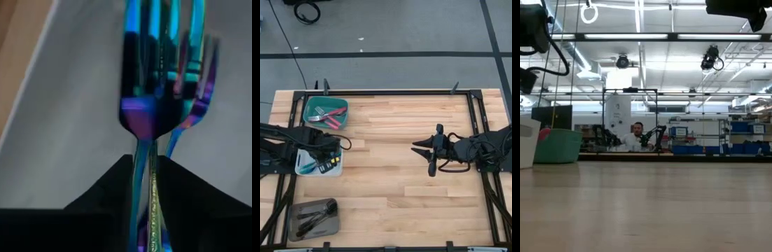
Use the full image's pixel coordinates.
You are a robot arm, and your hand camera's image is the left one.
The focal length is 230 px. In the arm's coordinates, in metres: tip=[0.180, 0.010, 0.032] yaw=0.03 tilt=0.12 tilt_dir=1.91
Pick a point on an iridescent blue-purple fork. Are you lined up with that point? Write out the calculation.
Iridescent blue-purple fork: pixel (145, 77)
Where the gripper would land: (144, 138)
Offset right in the picture ≈ -0.002 m
Offset up in the picture ≈ 0.043 m
Picture right, in the arm's axes = (cos(yaw), sin(yaw)) = (cos(0.03), sin(0.03)) = (1.000, 0.030)
Picture up, in the arm's axes = (-sin(yaw), cos(yaw)) = (-0.030, 1.000)
Move = offset right × picture right + offset up × picture up = -0.002 × (1.000, 0.030) + 0.043 × (-0.030, 1.000) = (-0.003, 0.043) m
Target = tip + move = (0.180, 0.010) + (-0.003, 0.043) = (0.177, 0.053) m
Length of the move = √((-0.003)² + 0.043²) = 0.043 m
Lined up (within 0.02 m)? 0.043 ≥ 0.02, so no
